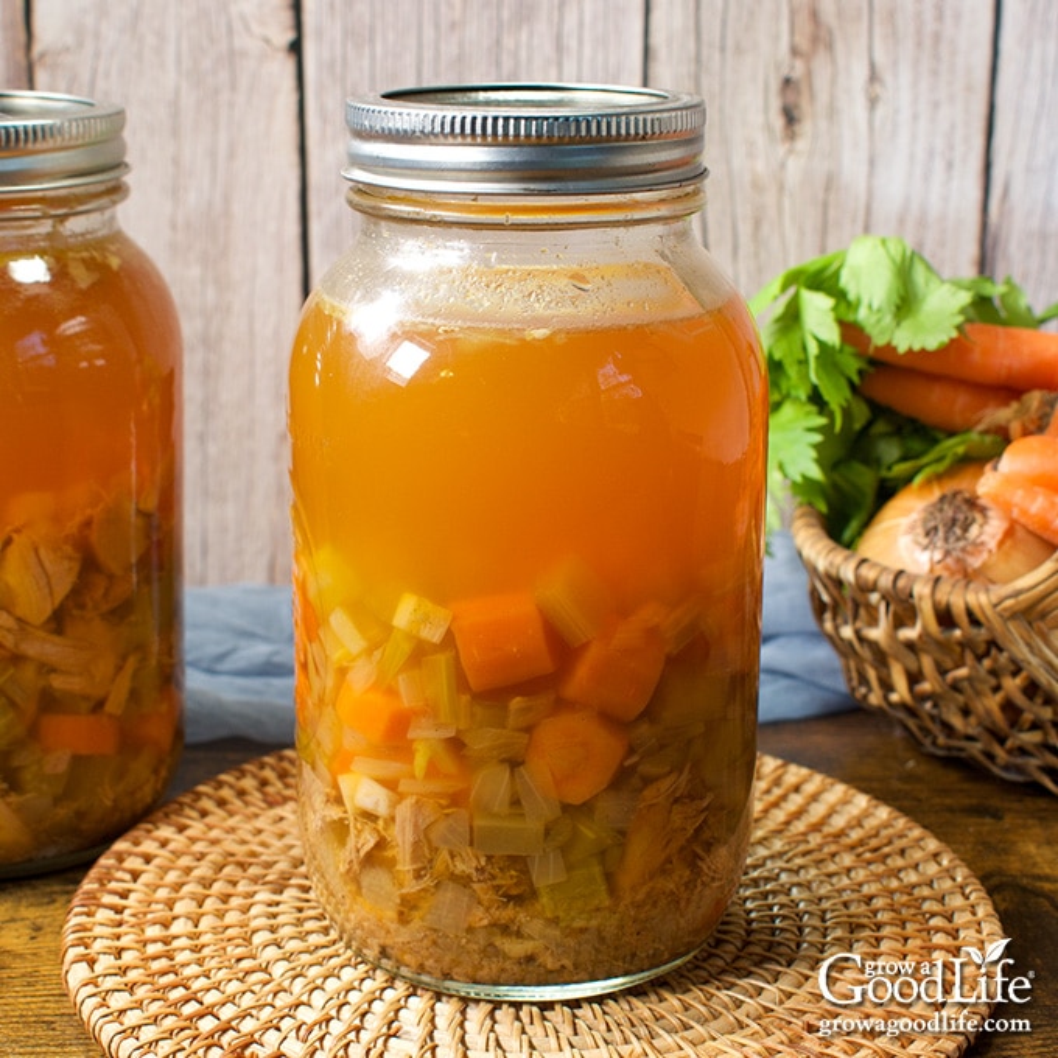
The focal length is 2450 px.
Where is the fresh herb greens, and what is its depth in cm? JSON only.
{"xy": [828, 375], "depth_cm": 64.0}
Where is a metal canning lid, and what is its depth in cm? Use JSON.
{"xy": [525, 137], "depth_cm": 46.2}
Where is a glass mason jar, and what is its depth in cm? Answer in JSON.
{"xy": [526, 546], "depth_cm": 48.0}
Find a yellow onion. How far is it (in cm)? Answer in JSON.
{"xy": [951, 532], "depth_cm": 61.0}
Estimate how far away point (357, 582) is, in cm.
49.6
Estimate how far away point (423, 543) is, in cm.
48.4
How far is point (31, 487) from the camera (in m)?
0.539
